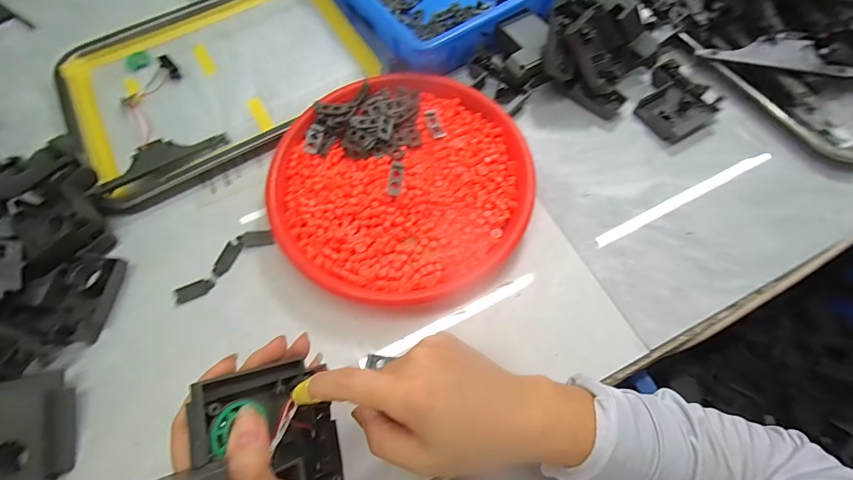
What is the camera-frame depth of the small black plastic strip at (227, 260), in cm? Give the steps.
Edges: (238, 240), (215, 276)
Real span across the line of sight ≈ 4.1 cm
Span in pixels = √((238 − 215)² + (276 − 240)²) = 43 px
Focal length ≈ 360 px
Distance from the camera = focal length × real span / span in pixels = 360 × 4.1 / 43 = 34.3 cm
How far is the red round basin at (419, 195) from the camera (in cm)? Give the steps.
Edges: (265, 189), (535, 189)
Real span across the line of sight ≈ 27.2 cm
Span in pixels = 535 − 265 = 270 px
Distance from the camera = focal length × real span / span in pixels = 360 × 27.2 / 270 = 36.3 cm
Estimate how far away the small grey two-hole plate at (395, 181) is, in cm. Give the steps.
Edges: (399, 160), (392, 197)
Real span across the line of sight ≈ 3.6 cm
Span in pixels = √((399 − 392)² + (197 − 160)²) = 38 px
Distance from the camera = focal length × real span / span in pixels = 360 × 3.6 / 38 = 34.1 cm
